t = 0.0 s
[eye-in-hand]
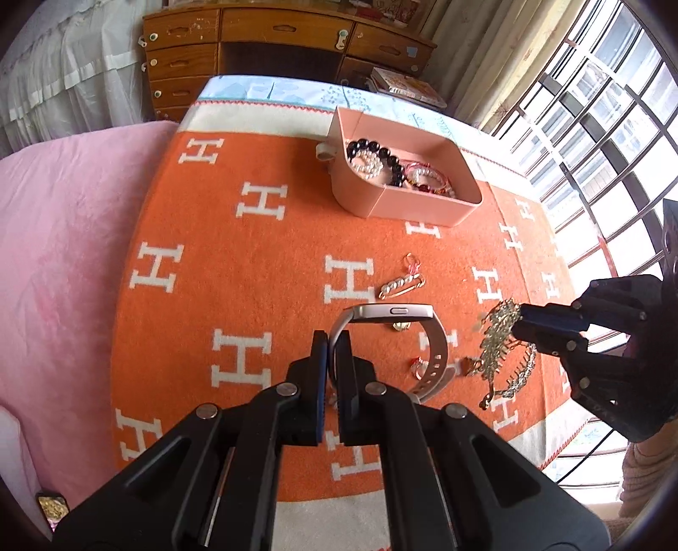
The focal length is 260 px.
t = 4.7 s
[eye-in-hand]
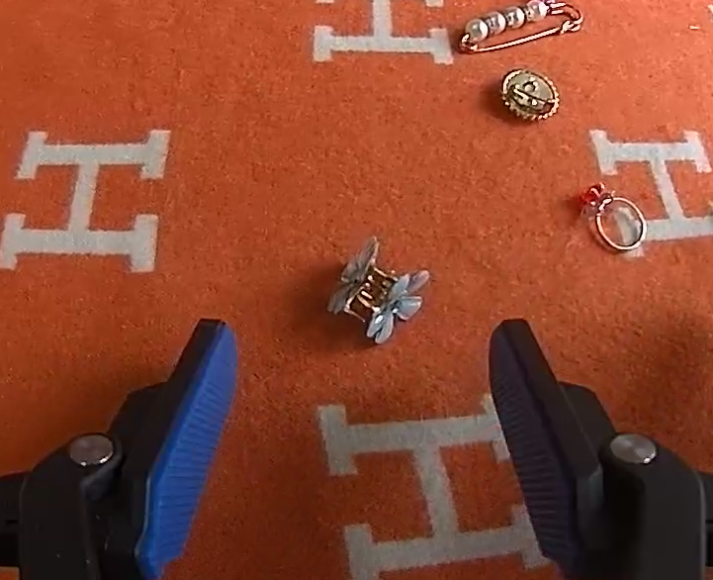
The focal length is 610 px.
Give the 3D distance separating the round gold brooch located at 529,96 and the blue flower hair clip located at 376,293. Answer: Approximately 84 millimeters.
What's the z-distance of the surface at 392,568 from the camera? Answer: Approximately 128 millimeters.
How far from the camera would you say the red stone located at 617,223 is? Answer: Approximately 166 millimeters.
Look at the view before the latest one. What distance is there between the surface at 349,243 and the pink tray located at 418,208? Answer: Approximately 83 millimeters.
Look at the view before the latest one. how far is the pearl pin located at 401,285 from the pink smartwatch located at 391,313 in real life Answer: Approximately 127 millimeters.
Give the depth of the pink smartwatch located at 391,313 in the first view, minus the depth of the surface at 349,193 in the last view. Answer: -48 millimeters.
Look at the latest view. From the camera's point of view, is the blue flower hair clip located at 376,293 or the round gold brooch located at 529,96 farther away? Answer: The round gold brooch.
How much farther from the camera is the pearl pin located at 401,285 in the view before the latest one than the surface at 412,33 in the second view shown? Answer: 48 millimeters.
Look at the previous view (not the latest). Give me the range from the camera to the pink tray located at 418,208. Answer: Approximately 256 millimeters.
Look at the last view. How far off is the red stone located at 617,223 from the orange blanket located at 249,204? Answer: Approximately 105 millimeters.
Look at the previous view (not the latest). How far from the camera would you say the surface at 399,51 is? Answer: Approximately 749 millimeters.
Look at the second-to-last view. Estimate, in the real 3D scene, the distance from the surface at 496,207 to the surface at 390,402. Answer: Approximately 385 millimeters.
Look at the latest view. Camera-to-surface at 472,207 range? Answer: Approximately 164 millimeters.
